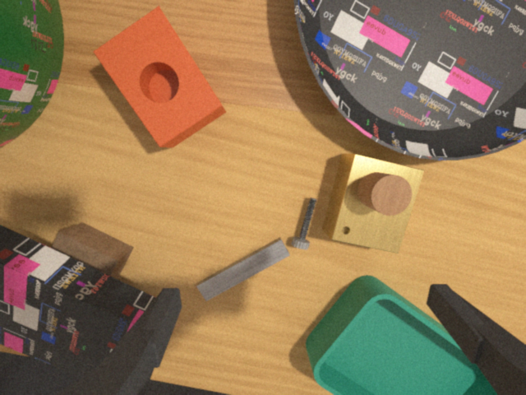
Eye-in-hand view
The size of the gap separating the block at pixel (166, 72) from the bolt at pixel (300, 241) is 9 cm.
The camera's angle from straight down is 10 deg.
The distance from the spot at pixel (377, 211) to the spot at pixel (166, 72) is 17 cm.
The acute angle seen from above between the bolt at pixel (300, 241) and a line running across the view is 76 deg.
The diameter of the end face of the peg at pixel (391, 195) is 3 cm.
